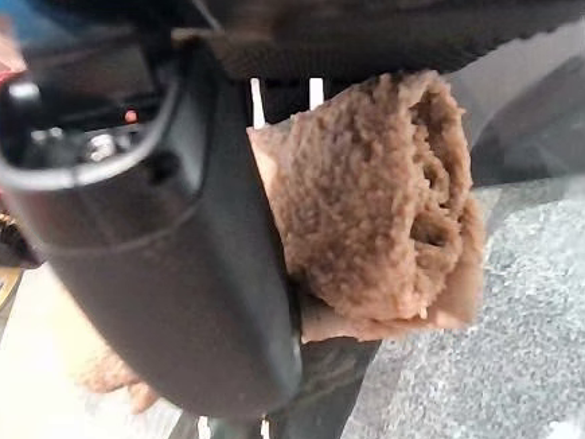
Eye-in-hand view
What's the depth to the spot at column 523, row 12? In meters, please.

0.053 meters

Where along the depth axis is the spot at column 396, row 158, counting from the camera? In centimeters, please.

7.0 centimeters

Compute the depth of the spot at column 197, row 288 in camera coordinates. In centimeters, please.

6.7 centimeters

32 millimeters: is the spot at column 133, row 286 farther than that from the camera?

yes

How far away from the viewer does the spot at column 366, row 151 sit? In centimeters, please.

7.3 centimeters

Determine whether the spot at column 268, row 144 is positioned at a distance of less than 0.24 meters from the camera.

yes

